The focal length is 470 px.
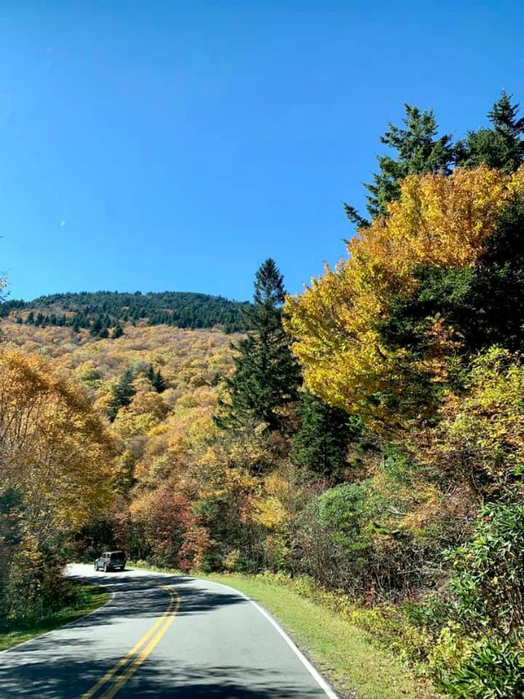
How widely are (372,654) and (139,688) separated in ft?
17.0

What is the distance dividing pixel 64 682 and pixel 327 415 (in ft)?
86.3

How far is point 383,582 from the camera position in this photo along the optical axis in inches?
737

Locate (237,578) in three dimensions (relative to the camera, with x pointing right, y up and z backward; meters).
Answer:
(-1.77, -16.86, -34.59)

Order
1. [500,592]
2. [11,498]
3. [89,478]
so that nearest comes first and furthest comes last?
[500,592] → [11,498] → [89,478]

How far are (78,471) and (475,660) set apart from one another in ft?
78.3

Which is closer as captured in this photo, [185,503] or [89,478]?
[89,478]

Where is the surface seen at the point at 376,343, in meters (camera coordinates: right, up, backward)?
(3.78, 0.19, -15.49)

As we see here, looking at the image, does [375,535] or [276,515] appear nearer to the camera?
[375,535]

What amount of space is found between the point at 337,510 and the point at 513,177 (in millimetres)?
14088

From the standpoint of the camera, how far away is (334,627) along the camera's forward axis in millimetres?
13297

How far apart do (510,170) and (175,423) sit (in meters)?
56.3

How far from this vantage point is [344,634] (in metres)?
12.2

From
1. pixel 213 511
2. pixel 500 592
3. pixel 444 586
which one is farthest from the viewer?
pixel 213 511

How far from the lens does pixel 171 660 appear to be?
29.2 feet

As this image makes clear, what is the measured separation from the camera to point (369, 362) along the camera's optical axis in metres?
15.0

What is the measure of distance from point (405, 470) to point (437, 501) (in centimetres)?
281

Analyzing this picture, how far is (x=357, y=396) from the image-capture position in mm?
15898

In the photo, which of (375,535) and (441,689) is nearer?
(441,689)

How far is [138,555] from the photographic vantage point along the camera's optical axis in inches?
2210

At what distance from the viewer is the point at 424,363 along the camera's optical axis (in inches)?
551

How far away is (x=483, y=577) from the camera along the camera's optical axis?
259 inches

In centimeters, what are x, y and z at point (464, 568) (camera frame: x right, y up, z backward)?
(322, -348, -748)
